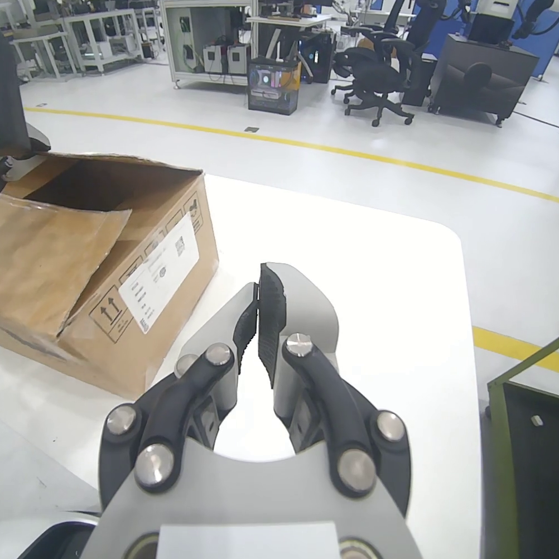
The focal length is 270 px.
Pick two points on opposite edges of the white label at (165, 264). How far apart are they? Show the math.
Real size ≈ 12.3 cm
Edges: (131, 313), (192, 226)
Apparent size = √((192 − 131)² + (313 − 226)²) = 106 px
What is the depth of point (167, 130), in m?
2.410
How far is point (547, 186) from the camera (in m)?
1.815
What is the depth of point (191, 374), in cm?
8.0
